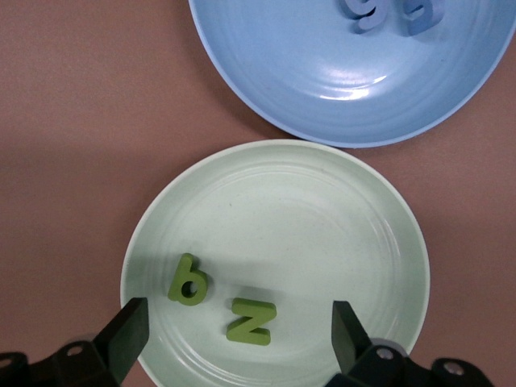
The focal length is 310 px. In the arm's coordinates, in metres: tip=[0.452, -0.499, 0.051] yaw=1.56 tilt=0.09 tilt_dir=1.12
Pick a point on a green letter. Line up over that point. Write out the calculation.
Green letter: at (244, 330)
Where the gripper would land: (239, 276)
Gap right in the picture ≈ 0.002 m
Gap up in the picture ≈ -0.036 m
Picture right, in the arm's axes = (cos(yaw), sin(yaw)) = (cos(1.56), sin(1.56)) = (0.011, 1.000)
Picture up, in the arm's axes = (-sin(yaw), cos(yaw)) = (-1.000, 0.011)
Move = gap right × picture right + gap up × picture up = 0.002 × (0.011, 1.000) + (-0.036) × (-1.000, 0.011) = (0.036, 0.002) m
Goal = tip + move = (0.452, -0.499) + (0.036, 0.002) = (0.488, -0.497) m
Distance to move = √(0.036² + 0.002²) = 0.036 m
Lined up already (within 0.02 m)? 0.036 ≥ 0.02, so no
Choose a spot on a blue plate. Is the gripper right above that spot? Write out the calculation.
Blue plate: at (337, 86)
Where the gripper would land: (239, 276)
Gap right in the picture ≈ 0.067 m
Gap up in the picture ≈ 0.128 m
Picture right, in the arm's axes = (cos(yaw), sin(yaw)) = (cos(1.56), sin(1.56)) = (0.011, 1.000)
Picture up, in the arm's axes = (-sin(yaw), cos(yaw)) = (-1.000, 0.011)
Move = gap right × picture right + gap up × picture up = 0.067 × (0.011, 1.000) + 0.128 × (-1.000, 0.011) = (-0.127, 0.068) m
Goal = tip + move = (0.452, -0.499) + (-0.127, 0.068) = (0.325, -0.431) m
Distance to move = √((-0.127)² + 0.068²) = 0.144 m
Lined up (within 0.02 m)? 0.144 ≥ 0.02, so no
